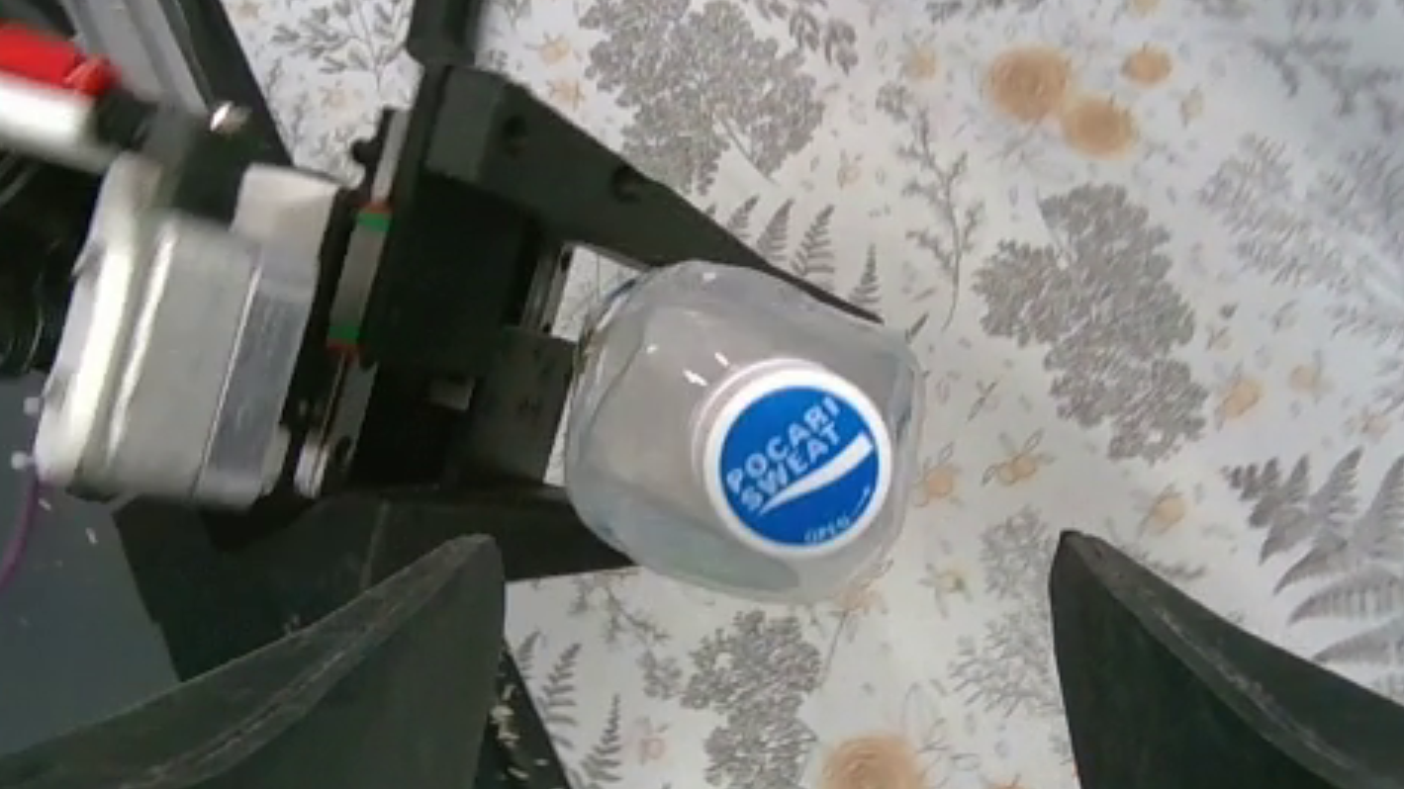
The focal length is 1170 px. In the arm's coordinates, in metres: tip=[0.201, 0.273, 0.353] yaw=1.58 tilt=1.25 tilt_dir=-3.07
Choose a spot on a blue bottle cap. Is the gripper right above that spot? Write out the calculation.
Blue bottle cap: at (796, 455)
Going straight down, the gripper lands at: (953, 763)
Error right in the image ≈ -0.002 m
Error up in the image ≈ 0.022 m
Image right, in the arm's axes = (cos(yaw), sin(yaw)) = (cos(1.58), sin(1.58)) = (-0.009, 1.000)
Image up, in the arm's axes = (-sin(yaw), cos(yaw)) = (-1.000, -0.009)
Move = error right × image right + error up × image up = -0.002 × (-0.009, 1.000) + 0.022 × (-1.000, -0.009) = (-0.022, -0.002) m
Goal = tip + move = (0.201, 0.273) + (-0.022, -0.002) = (0.179, 0.271) m
Length of the move = √((-0.022)² + (-0.002)²) = 0.022 m
Lined up (within 0.02 m)? 0.022 ≥ 0.02, so no
